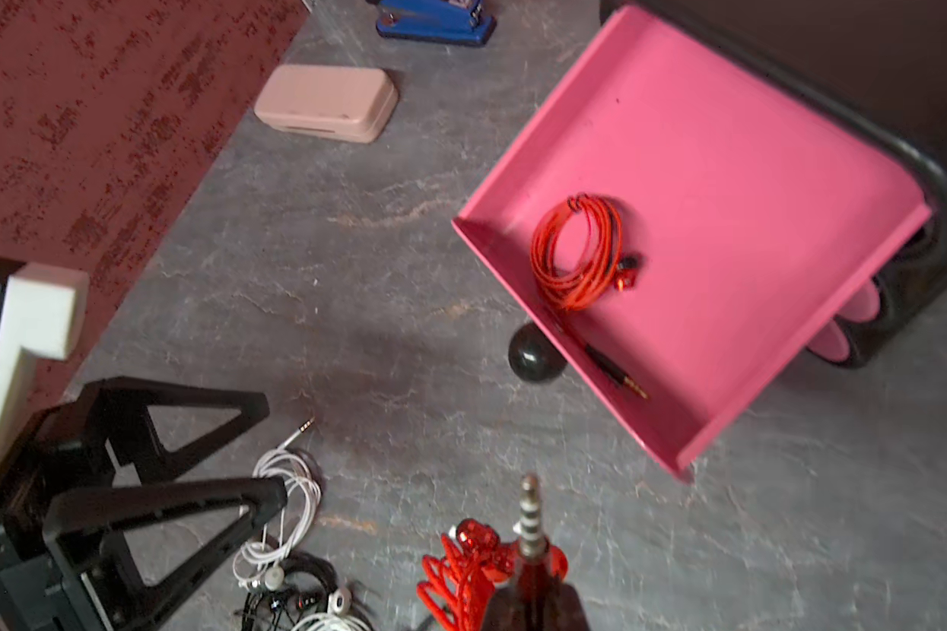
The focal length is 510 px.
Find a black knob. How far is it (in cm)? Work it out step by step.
Position in the image: (535, 359)
Edge pixels: (513, 335), (552, 379)
Span in pixels = √((552 − 513)² + (379 − 335)²) = 59 px
Physical span ≈ 2.7 cm
Distance from the camera = focal length × physical span / span in pixels = 510 × 2.7 / 59 = 23.3 cm
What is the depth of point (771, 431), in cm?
32.1
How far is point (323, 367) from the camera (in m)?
0.444
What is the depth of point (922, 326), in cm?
31.8
